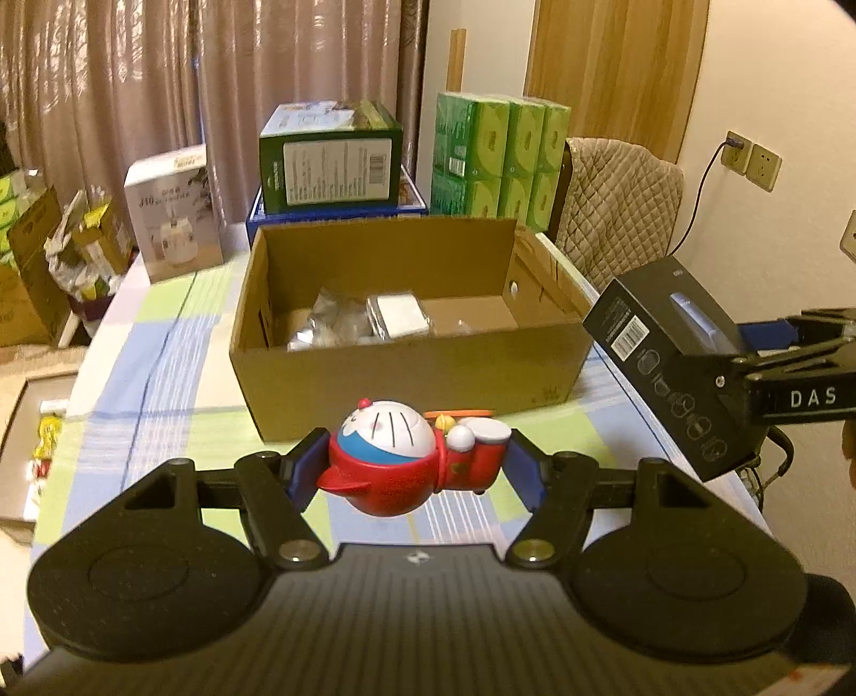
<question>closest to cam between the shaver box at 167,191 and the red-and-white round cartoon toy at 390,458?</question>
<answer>red-and-white round cartoon toy</answer>
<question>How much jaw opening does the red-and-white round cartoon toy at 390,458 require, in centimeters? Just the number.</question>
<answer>3.5</answer>
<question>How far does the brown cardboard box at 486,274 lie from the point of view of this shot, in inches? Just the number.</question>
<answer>21.4</answer>
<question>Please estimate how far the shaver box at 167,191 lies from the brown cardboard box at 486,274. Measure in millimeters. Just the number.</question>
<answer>479</answer>
